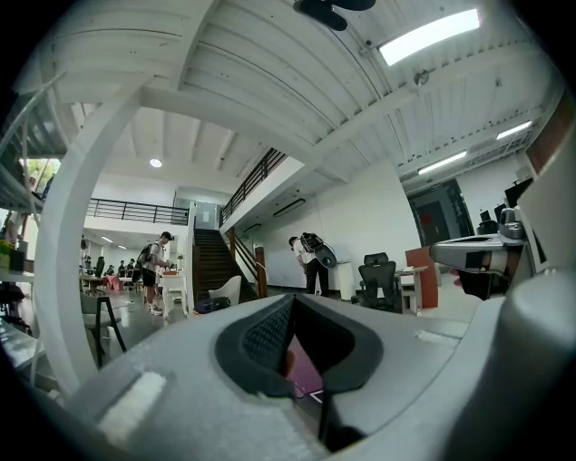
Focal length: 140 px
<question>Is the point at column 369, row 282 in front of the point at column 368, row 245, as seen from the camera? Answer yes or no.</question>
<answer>Yes.</answer>
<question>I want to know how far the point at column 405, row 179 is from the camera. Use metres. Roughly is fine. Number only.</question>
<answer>2.8</answer>
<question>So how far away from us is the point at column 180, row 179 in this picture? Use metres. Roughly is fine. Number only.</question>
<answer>5.1</answer>
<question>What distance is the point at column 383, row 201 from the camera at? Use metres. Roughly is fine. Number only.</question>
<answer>2.2</answer>
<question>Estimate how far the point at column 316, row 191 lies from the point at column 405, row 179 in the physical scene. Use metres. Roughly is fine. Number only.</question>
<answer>2.5</answer>
